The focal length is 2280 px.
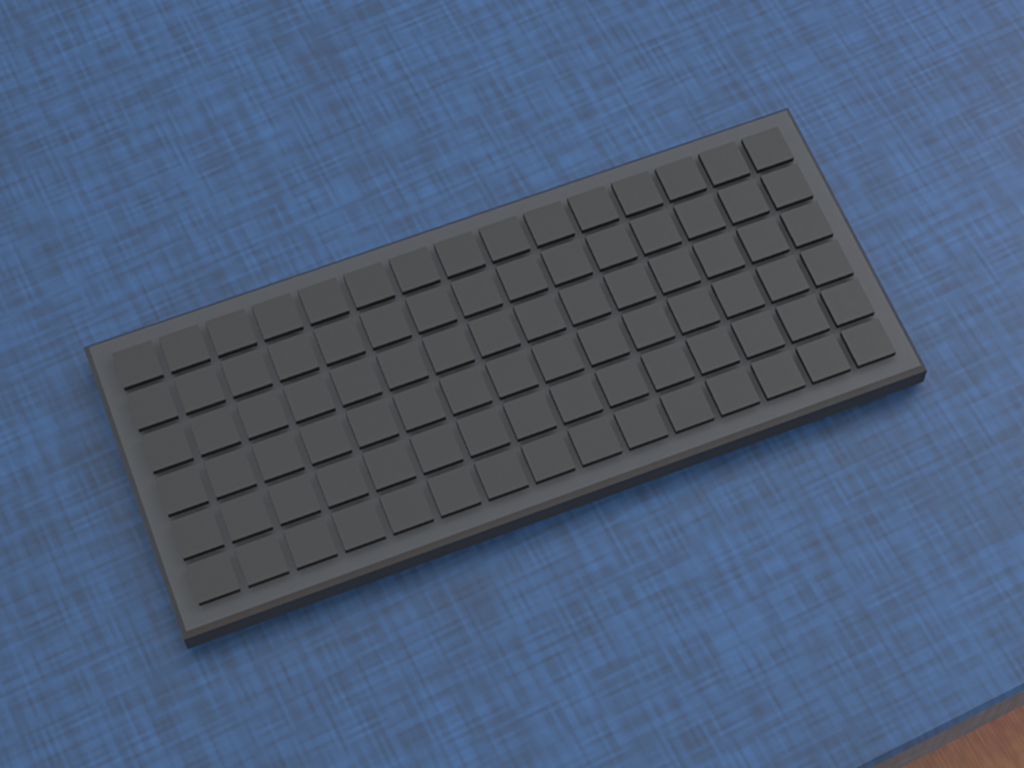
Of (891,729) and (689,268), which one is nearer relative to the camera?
(891,729)

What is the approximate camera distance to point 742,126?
0.93 m

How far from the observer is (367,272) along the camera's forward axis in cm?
89.7

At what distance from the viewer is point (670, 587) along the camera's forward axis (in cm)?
85.4

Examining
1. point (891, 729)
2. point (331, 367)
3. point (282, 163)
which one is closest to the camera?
point (891, 729)

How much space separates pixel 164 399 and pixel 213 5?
0.648 ft

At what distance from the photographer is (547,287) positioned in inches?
35.15

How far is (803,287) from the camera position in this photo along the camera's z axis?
0.89 meters

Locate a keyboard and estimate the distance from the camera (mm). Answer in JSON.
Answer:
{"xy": [495, 373], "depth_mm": 876}

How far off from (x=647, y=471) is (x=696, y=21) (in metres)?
0.22

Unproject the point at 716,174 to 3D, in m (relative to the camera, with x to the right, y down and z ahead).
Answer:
(0.082, -0.084, 0.915)

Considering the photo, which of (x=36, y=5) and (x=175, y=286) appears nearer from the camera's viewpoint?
(x=175, y=286)

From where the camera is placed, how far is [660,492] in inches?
34.31

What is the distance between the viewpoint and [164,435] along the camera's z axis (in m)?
0.87

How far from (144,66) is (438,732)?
320mm

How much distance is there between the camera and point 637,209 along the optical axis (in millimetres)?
908

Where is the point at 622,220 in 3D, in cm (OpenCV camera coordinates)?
(4.4, -6.5, 90.9)

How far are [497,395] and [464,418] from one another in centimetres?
1.7
